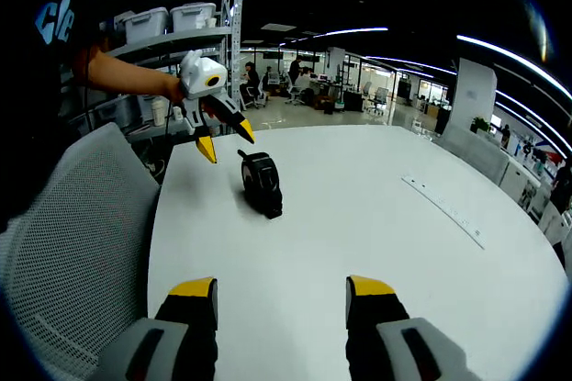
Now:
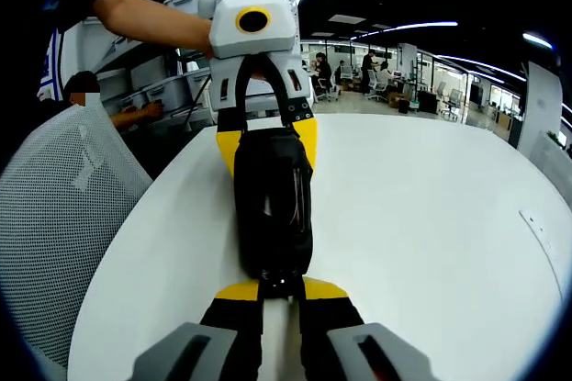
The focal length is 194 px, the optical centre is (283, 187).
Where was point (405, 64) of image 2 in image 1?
[332, 67]
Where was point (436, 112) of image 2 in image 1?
[362, 110]
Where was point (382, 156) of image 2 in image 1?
[302, 155]
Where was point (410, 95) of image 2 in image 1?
[336, 96]
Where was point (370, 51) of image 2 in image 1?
[298, 57]
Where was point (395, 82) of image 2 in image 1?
[321, 85]
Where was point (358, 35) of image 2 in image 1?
[287, 41]
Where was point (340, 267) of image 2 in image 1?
[288, 202]
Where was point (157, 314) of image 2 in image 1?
[213, 238]
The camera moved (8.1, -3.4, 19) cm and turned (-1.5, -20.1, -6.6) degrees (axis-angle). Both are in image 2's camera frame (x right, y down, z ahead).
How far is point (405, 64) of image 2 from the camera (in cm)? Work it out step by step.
In image 1: (332, 67)
Lens distortion: too large to triangulate
Estimated depth: about 405.0 cm
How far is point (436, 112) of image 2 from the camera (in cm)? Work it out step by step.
In image 1: (362, 110)
Lens distortion: too large to triangulate
Estimated depth: about 351.6 cm
